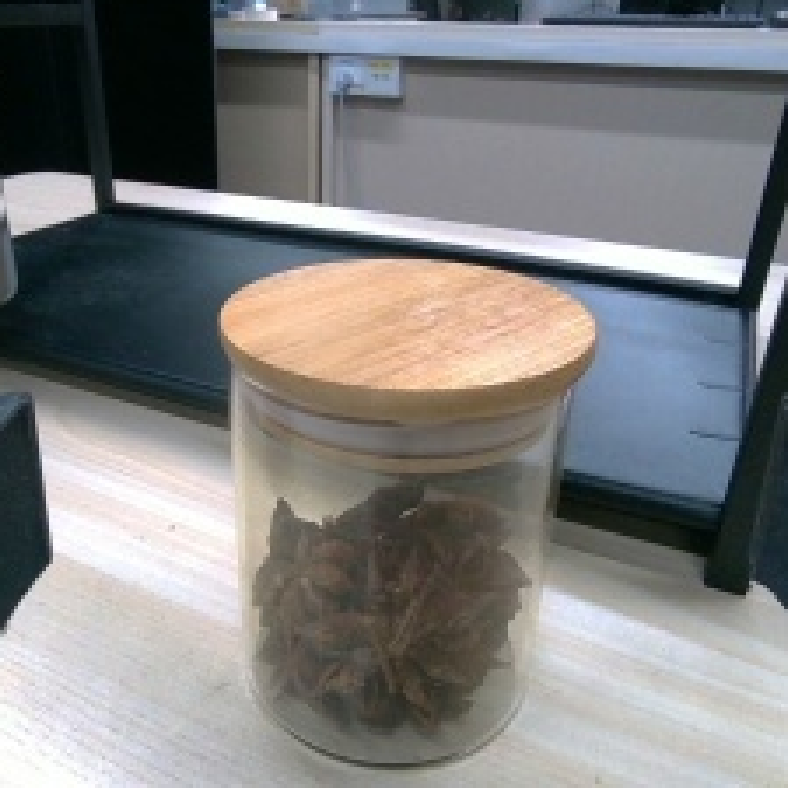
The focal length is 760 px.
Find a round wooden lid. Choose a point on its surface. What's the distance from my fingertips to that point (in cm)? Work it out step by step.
Where the fingertips would meet: at (388, 412), depth: about 11.2 cm
Round wooden lid: at (383, 341), depth: about 12.5 cm
Forward = object depth - fingertip depth = 12.5 - 11.2 = 1.3 cm
Right of the fingertips: about 0.0 cm
Down from the fingertips: about -1.1 cm
Total distance = sqrt(forward^2 + right^2 + down^2) = sqrt(1.3^2 + 0.0^2 + (-1.1)^2) = 1.7 cm
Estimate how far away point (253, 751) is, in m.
0.153
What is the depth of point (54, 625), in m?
0.184
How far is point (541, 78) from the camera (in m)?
1.554
